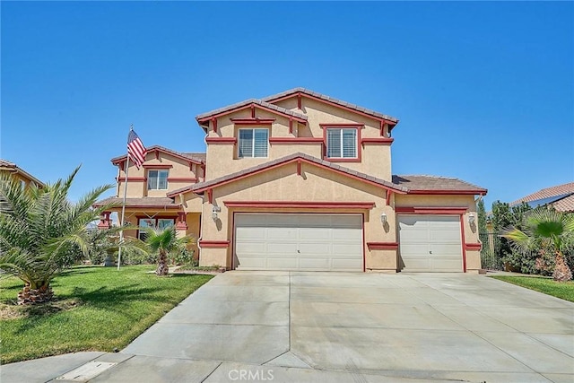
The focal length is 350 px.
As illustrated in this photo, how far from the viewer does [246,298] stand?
359 inches

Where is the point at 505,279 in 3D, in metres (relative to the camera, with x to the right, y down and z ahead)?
(7.95, 3.20, 12.77)

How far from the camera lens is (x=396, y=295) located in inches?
385

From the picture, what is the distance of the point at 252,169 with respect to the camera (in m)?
14.7

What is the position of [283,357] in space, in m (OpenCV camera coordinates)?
(-0.05, 2.51, 5.31)

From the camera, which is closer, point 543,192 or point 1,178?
point 1,178

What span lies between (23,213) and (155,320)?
4.01 metres

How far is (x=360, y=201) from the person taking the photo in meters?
14.6

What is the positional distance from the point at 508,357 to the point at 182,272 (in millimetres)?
10926

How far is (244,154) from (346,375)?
1318 cm

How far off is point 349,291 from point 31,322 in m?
7.56

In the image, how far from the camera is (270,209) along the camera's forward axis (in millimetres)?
14711

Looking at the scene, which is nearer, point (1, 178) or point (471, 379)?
point (471, 379)

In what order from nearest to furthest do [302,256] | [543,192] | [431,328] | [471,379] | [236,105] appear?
[471,379], [431,328], [302,256], [236,105], [543,192]

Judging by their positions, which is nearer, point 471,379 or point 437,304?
point 471,379

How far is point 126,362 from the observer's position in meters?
5.06

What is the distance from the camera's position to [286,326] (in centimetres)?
677

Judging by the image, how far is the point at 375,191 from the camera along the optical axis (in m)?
14.7

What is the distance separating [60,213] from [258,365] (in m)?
6.12

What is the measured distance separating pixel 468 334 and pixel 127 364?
589cm

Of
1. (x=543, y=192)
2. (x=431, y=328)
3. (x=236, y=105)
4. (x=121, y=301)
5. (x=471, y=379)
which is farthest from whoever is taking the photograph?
(x=543, y=192)

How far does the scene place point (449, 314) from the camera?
7949 mm

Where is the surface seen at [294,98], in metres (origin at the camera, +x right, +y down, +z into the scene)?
(0.39, -4.73, 17.78)
